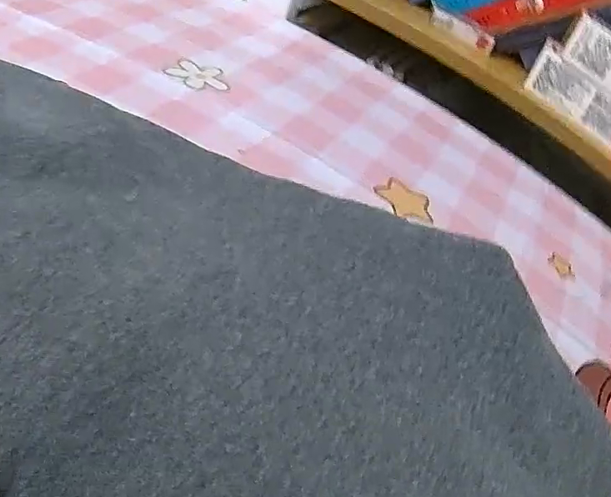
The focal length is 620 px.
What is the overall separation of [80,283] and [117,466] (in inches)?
2.32

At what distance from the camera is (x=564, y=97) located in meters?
0.429

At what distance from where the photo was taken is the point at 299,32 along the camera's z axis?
45.6cm

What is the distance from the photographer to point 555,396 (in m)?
0.224

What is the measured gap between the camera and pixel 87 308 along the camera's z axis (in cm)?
17.4

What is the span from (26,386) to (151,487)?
4.3 centimetres

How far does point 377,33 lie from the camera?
1.696 ft

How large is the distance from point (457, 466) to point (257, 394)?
0.232ft

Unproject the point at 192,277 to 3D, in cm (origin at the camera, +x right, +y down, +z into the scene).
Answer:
(-3.6, 0.9, 20.0)

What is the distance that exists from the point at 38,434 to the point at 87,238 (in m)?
0.072

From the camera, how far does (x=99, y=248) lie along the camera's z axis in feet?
0.635

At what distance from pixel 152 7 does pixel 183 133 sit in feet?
0.558

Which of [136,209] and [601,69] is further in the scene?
[601,69]

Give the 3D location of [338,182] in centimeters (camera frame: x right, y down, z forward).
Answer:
(1.7, -3.3, 31.2)

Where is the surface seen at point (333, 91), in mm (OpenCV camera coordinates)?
(20, -100, 393)

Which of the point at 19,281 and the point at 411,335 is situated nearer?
the point at 19,281

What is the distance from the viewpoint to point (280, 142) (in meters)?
0.321

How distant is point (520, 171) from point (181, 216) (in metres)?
0.282

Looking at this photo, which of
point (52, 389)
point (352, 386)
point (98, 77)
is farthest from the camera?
point (98, 77)

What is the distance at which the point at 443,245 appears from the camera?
246 mm

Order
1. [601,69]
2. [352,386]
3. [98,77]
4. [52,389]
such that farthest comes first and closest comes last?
[601,69]
[98,77]
[352,386]
[52,389]

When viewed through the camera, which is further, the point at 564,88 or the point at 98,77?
the point at 564,88

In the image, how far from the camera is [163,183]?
0.230 metres
